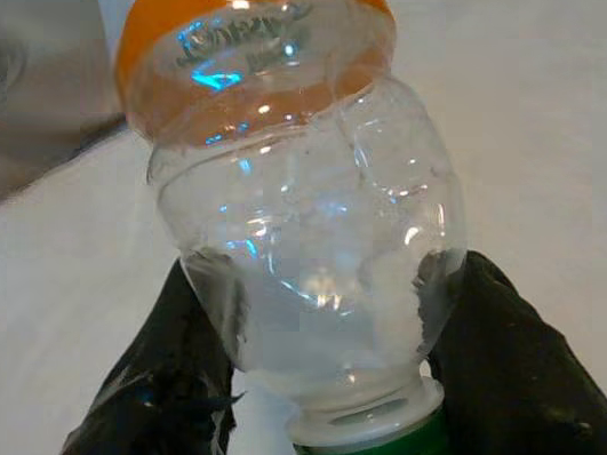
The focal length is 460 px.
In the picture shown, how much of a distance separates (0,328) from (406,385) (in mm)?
284

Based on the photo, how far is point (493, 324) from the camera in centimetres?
6.7

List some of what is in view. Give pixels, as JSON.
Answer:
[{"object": "clear plastic bottle", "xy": [300, 241]}]

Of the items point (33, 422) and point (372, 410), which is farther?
point (33, 422)

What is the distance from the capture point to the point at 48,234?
12.83 inches

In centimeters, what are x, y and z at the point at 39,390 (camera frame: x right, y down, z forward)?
(-14.0, 8.6, 24.2)

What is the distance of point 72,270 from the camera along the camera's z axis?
29.8 centimetres

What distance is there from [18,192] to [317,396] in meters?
0.382

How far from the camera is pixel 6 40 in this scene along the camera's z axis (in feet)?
1.206

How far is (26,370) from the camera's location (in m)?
0.250

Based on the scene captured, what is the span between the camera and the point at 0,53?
365 millimetres

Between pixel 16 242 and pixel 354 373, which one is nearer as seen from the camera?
pixel 354 373

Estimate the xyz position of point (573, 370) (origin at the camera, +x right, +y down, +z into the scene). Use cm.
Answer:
(3.6, 1.9, 6.2)

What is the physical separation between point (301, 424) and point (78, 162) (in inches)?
14.99

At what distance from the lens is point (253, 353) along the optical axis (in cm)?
7.3

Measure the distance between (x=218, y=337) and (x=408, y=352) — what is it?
0.030 meters

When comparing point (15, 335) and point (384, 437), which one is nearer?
point (384, 437)

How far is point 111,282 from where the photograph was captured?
11.26 inches
